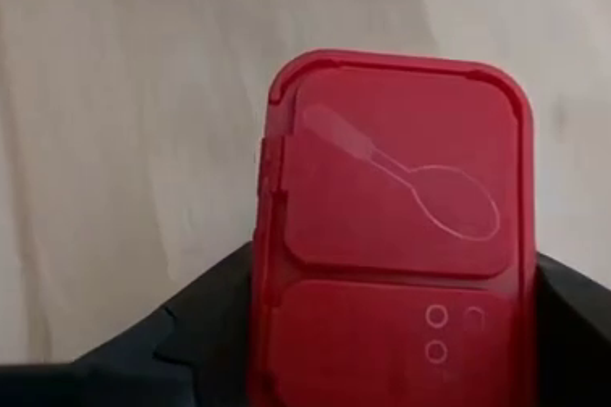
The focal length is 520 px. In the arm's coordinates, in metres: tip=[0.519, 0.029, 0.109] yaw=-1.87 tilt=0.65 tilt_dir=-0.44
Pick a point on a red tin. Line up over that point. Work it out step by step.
Red tin: at (393, 267)
Going straight down, the gripper lands at: (385, 260)
Error right in the image ≈ -0.004 m
Error up in the image ≈ -0.003 m
Image right, in the arm's axes = (cos(yaw), sin(yaw)) = (cos(-1.87), sin(-1.87)) = (-0.295, -0.956)
Image up, in the arm's axes = (-sin(yaw), cos(yaw)) = (0.956, -0.295)
Move = error right * image right + error up * image up = -0.004 * (-0.295, -0.956) + (-0.003) * (0.956, -0.295) = (-0.002, 0.005) m
Target = tip + move = (0.519, 0.029) + (-0.002, 0.005) = (0.517, 0.034) m
Length of the move = sqrt((-0.002)^2 + 0.005^2) = 0.005 m
Lined up before the move (within 0.02 m)? 0.005 < 0.02, so yes
